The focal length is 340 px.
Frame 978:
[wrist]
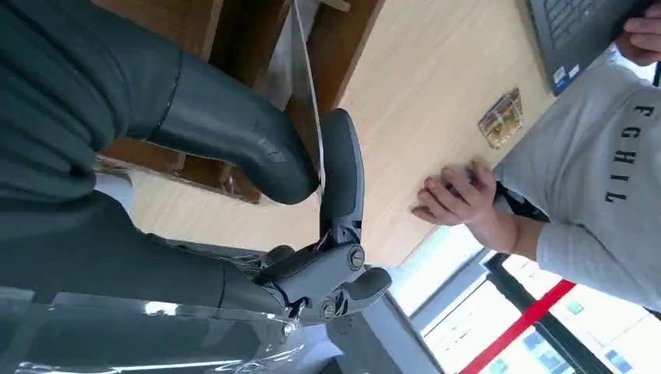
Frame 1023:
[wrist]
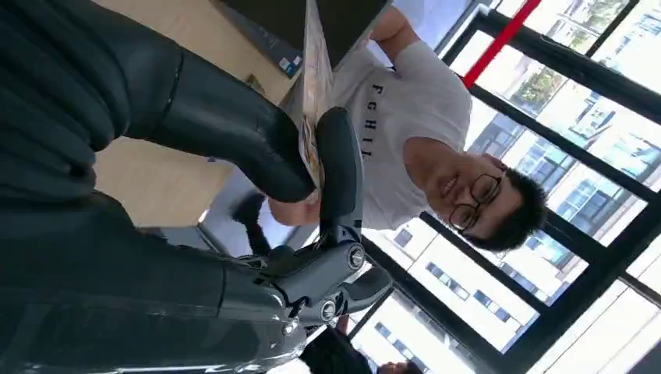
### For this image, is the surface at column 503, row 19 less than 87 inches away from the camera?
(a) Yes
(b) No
b

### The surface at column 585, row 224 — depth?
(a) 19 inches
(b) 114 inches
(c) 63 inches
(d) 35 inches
b

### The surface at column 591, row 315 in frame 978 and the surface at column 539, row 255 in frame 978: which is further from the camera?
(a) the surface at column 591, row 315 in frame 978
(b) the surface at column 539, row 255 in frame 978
a

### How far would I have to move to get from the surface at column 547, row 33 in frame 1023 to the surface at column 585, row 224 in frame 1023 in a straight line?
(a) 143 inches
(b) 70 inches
b

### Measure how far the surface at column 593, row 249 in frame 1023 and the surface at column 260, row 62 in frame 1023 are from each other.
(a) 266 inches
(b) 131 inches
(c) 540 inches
b

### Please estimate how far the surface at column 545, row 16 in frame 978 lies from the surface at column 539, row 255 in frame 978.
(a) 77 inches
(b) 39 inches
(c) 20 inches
c

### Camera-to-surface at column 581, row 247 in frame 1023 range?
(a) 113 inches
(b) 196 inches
a

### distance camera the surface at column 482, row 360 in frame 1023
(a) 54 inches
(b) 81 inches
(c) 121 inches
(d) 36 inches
c

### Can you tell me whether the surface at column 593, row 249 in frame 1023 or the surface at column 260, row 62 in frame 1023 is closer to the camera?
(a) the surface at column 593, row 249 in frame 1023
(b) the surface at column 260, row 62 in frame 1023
b

